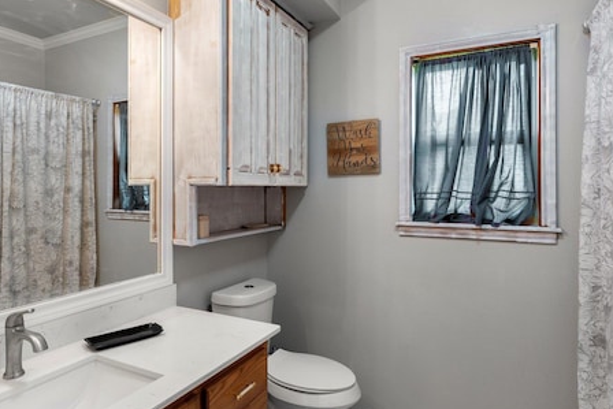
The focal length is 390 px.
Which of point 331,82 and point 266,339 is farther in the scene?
point 331,82

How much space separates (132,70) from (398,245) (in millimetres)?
1644

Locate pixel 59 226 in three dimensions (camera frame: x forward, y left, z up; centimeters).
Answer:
(133, 90, -8)

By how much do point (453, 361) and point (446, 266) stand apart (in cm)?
51

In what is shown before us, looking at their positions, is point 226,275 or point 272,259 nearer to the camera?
point 226,275

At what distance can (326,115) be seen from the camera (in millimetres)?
2411

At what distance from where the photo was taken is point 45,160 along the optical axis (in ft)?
4.21

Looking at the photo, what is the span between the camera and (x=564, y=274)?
195 cm

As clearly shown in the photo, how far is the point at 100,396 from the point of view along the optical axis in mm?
1184

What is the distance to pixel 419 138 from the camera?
7.22 feet

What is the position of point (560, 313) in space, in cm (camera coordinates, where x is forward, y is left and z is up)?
(197, -120, -52)

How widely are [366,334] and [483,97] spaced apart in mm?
1466

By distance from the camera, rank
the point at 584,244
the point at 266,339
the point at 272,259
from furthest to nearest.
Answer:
the point at 272,259, the point at 584,244, the point at 266,339

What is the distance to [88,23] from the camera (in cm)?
141

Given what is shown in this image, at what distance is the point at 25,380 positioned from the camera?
3.47ft

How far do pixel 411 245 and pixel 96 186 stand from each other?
5.35 ft

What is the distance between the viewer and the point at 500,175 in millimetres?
2047

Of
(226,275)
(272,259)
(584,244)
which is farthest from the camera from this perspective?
(272,259)

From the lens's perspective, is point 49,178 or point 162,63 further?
point 162,63

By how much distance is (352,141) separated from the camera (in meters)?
2.33

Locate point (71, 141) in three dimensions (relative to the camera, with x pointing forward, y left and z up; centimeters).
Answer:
(137, 88, 24)

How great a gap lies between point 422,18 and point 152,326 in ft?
6.73

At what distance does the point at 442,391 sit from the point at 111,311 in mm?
1767
